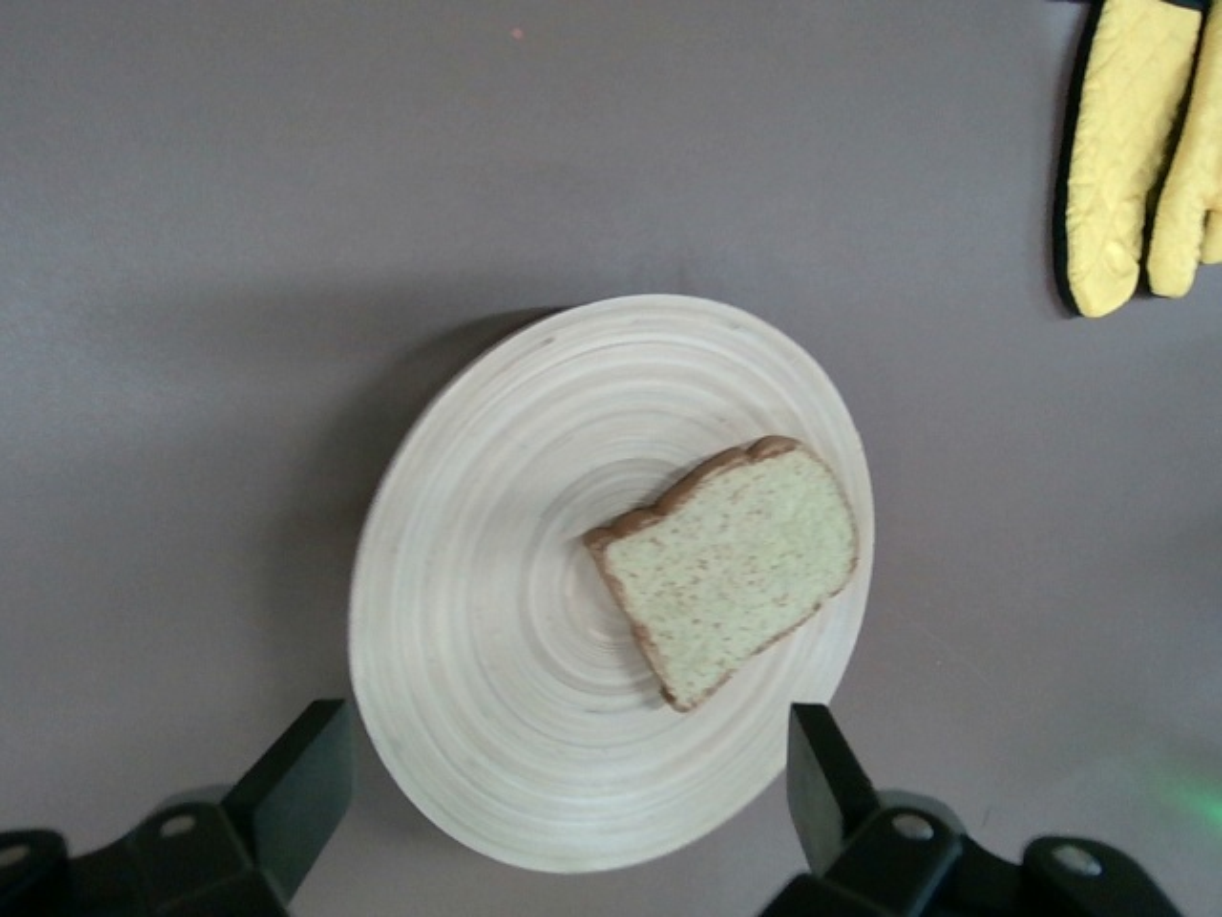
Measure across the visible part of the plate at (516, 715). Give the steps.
Actual span ≈ 29.6 cm
Edges: (443, 829), (776, 330)
Apparent span = sqrt((776 - 443)^2 + (829 - 330)^2) = 600 px
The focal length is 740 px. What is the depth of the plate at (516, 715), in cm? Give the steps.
Distance from the camera = focal length * actual span / apparent span = 740 * 29.6 / 600 = 36.5 cm
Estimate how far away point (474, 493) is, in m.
0.34
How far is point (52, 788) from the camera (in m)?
0.30
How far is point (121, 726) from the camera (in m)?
0.31
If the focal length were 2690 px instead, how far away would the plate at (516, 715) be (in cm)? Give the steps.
Distance from the camera = focal length * actual span / apparent span = 2690 * 29.6 / 600 = 132.7 cm
